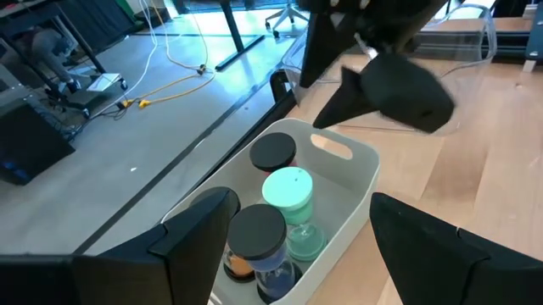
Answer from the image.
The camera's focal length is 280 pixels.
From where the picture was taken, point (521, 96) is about 15in away.
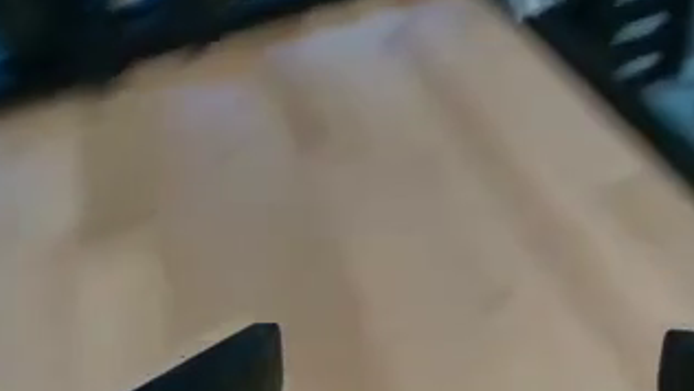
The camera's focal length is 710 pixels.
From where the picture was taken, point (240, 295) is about 15in away.
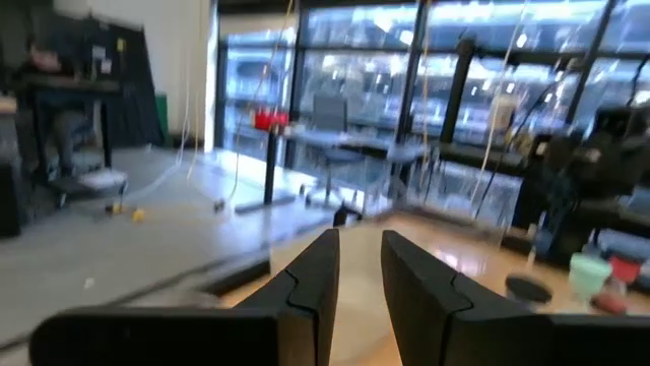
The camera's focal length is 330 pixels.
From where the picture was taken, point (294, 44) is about 168in away.
